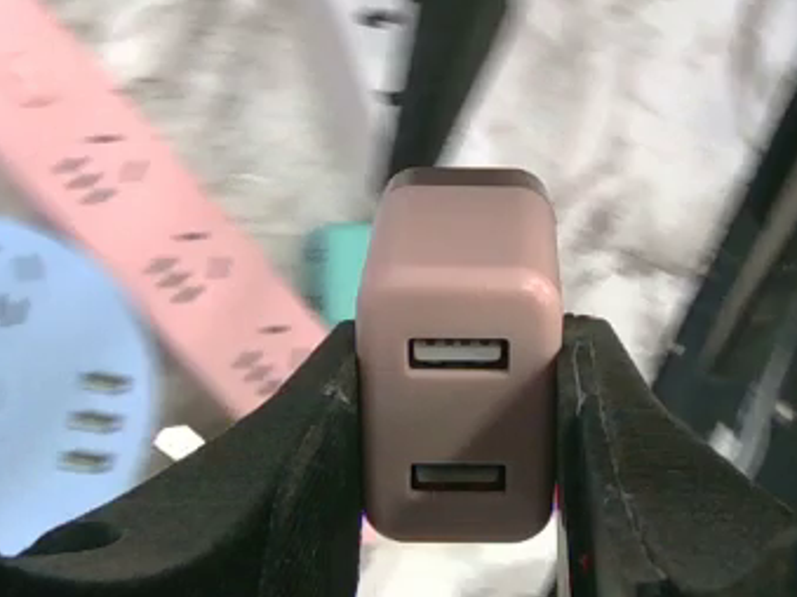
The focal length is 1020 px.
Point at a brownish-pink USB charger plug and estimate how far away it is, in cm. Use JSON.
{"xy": [461, 290], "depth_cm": 12.3}
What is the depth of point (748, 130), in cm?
56.4
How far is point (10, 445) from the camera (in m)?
0.29
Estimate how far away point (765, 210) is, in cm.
55.8
